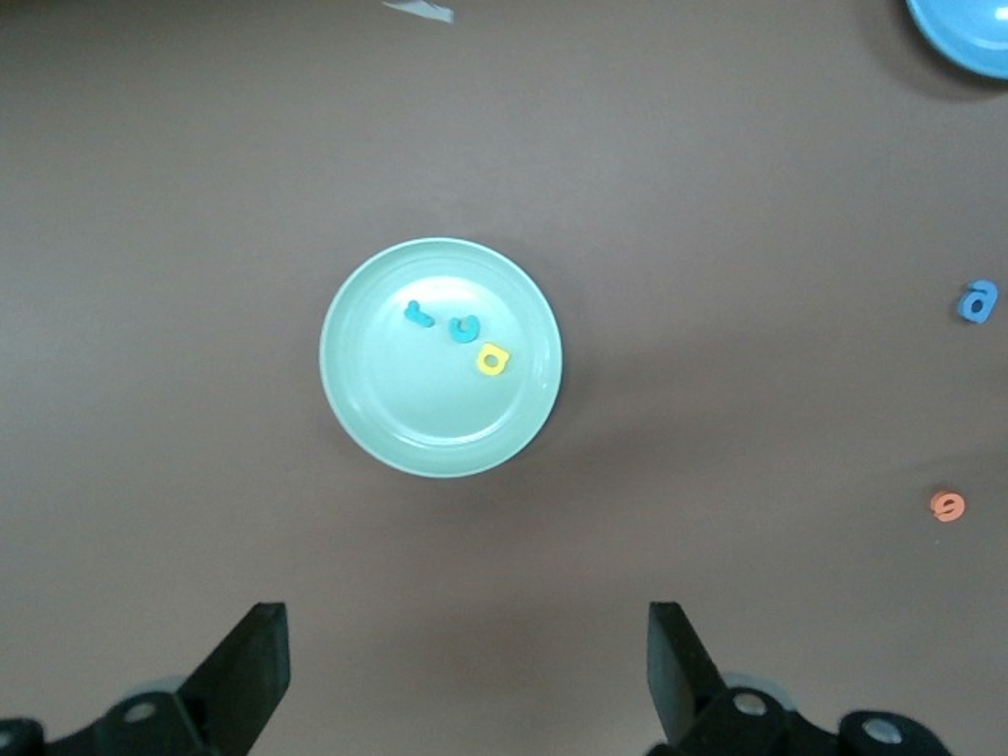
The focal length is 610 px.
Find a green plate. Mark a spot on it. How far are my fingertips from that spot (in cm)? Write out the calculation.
Where the fingertips would meet: pixel (470, 615), depth ≈ 16.4 cm
Green plate: pixel (435, 400), depth ≈ 52.1 cm
Forward = object depth - fingertip depth = 52.1 - 16.4 = 35.7 cm
Right of the fingertips ≈ -5.2 cm
Down from the fingertips ≈ -4.9 cm
Straight-line distance = √(forward² + right² + down²) = √(35.7² + (-5.2)² + (-4.9)²) = 36.4 cm
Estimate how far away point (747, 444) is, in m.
0.532
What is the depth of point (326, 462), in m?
0.540
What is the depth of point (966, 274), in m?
0.505
